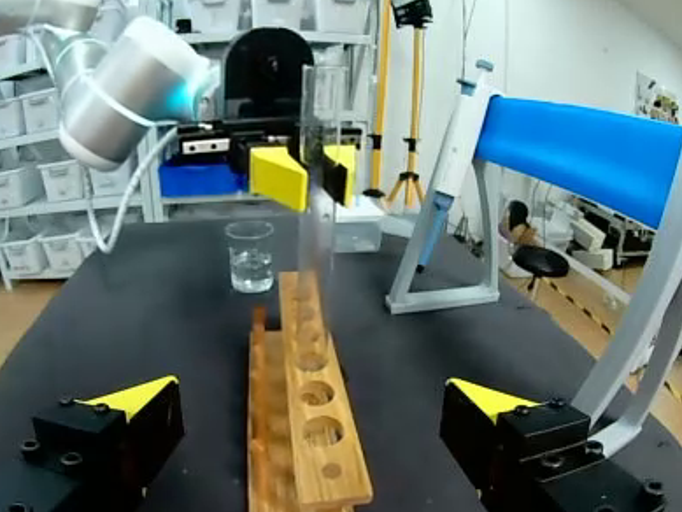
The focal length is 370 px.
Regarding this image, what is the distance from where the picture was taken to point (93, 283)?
478 millimetres

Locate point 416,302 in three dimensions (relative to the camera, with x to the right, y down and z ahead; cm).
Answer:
(9.5, 5.8, 45.9)

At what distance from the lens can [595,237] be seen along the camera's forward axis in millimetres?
2385

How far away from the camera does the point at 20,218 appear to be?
5.958 ft

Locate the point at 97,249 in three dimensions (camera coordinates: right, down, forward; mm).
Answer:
(-460, -12, 594)

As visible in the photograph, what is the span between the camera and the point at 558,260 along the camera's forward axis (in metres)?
1.68

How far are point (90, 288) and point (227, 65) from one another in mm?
417

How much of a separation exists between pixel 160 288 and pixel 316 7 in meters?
1.69

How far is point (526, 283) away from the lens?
2.23 meters

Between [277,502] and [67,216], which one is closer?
[277,502]

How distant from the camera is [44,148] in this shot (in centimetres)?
186.7

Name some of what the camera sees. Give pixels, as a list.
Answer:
- beaker (249, 260)

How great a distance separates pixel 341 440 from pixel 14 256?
2.48 m

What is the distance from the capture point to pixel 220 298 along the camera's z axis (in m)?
0.47

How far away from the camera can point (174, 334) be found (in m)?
0.39

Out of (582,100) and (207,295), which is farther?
(582,100)

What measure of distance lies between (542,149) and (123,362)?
0.45m

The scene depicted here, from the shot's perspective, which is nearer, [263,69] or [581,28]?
[263,69]
